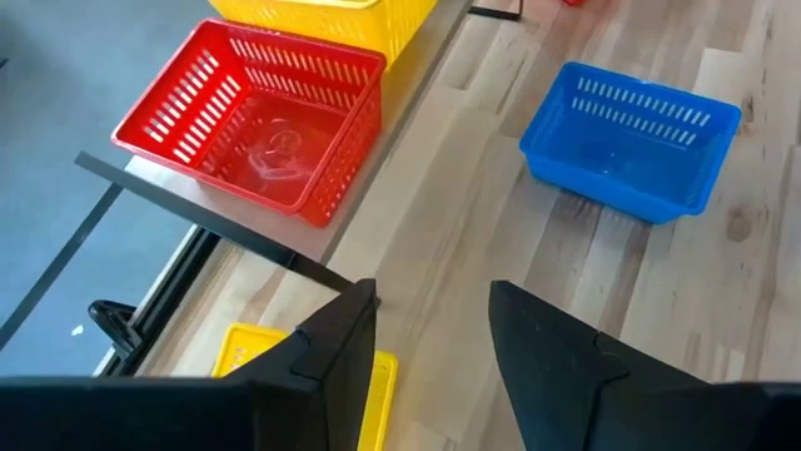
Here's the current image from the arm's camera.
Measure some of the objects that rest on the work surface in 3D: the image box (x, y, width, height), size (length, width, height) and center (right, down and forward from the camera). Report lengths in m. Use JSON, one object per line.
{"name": "blue plastic basket", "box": [521, 63, 220, 160], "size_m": [0.157, 0.118, 0.055], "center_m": [0.206, -0.074, 0.384]}

